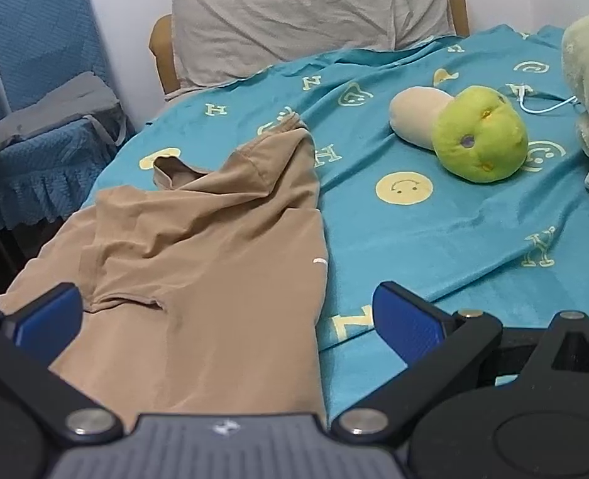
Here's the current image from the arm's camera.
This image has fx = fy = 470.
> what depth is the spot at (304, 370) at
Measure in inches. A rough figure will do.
11 inches
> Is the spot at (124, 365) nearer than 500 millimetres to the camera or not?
yes
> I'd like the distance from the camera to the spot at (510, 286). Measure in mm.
351 millimetres
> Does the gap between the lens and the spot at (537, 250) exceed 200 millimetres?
yes
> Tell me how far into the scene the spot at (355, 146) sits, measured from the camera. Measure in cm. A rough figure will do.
59 centimetres
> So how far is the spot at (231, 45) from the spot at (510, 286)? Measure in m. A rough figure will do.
0.83 metres
